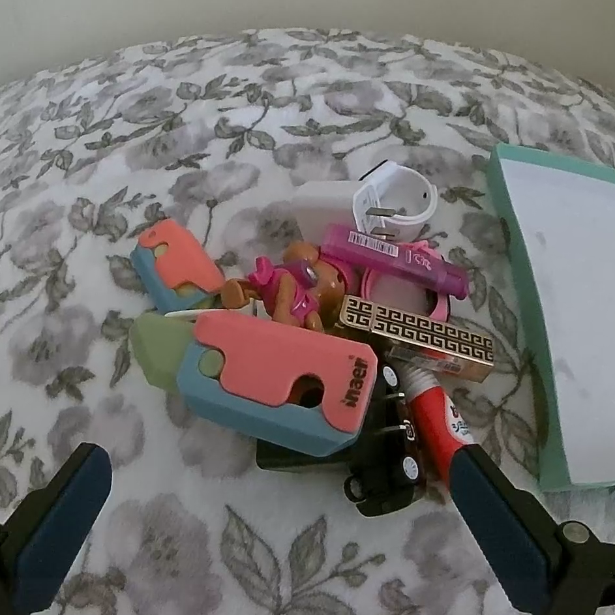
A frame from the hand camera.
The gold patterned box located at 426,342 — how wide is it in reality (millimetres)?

Approximately 24 mm.

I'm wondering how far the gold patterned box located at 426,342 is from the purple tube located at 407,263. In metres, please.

Straight line: 0.043 m.

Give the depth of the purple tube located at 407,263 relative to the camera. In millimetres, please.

I'd estimate 194 mm.

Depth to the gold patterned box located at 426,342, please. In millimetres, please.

It's roughly 177 mm from the lens.

